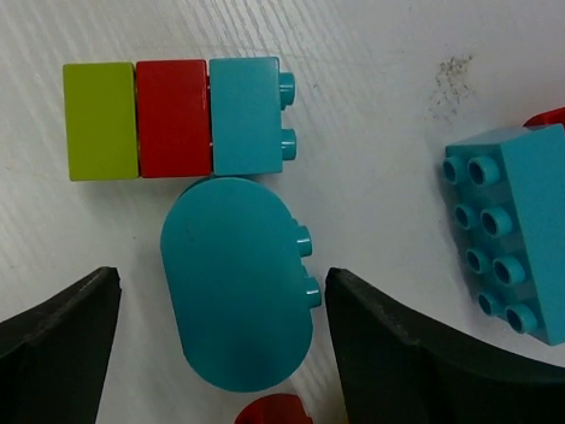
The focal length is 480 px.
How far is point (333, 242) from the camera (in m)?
0.165
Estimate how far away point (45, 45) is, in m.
0.155
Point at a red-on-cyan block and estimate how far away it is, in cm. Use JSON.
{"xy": [171, 87], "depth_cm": 12.8}
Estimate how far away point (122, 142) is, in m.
0.129
